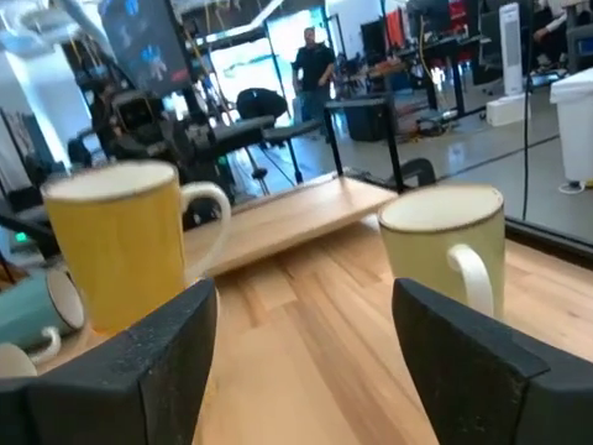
**Question:** right or left: which way should the white handle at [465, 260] be moved, in this photo, to come into line with the gripper?
**Answer:** left

**Question:** which way from the mug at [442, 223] are the jaws in the image, right or left?
**Answer:** left

